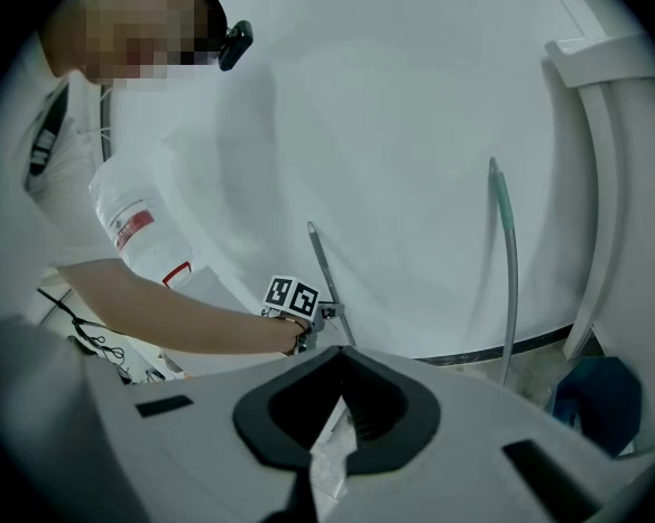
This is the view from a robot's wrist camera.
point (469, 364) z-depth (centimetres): 46.9
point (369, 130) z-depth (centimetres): 24.6
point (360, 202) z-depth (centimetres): 33.0
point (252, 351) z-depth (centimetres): 24.9
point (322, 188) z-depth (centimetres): 34.7
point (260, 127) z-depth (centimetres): 31.3
